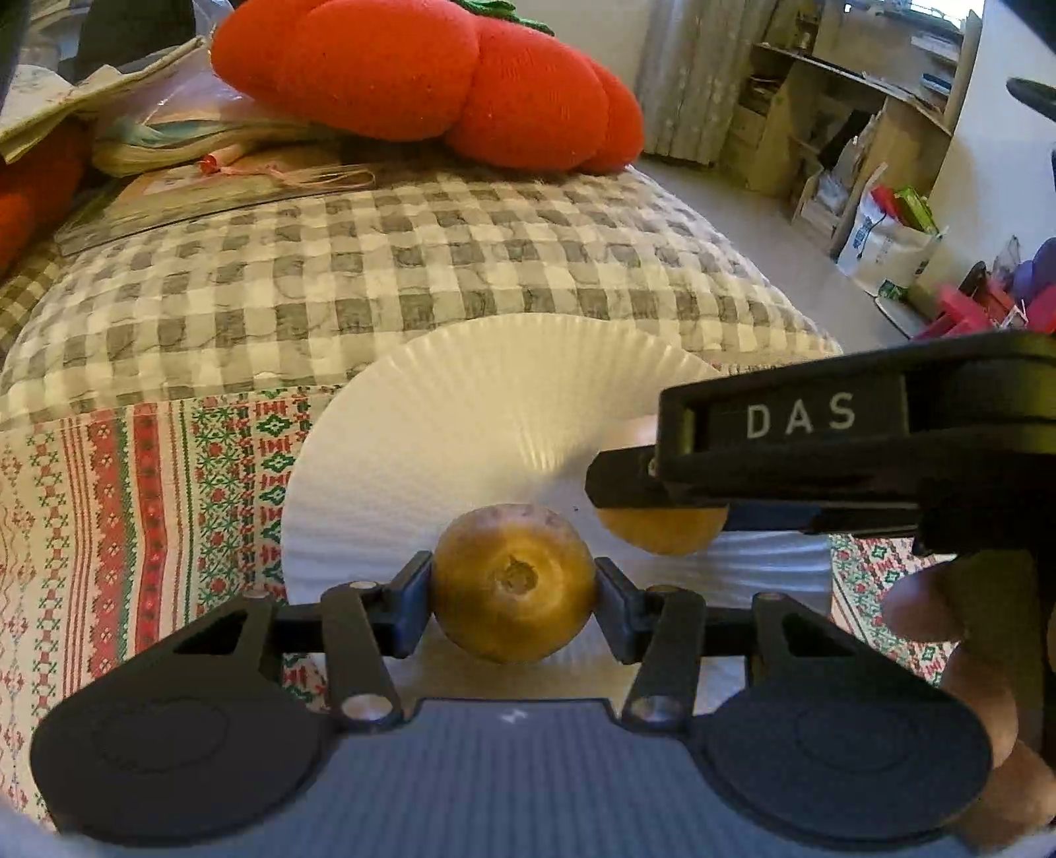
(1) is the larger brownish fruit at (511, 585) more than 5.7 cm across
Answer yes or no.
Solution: no
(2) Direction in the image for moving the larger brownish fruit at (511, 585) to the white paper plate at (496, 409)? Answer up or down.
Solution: up
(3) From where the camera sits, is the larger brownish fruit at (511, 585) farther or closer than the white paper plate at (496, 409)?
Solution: closer
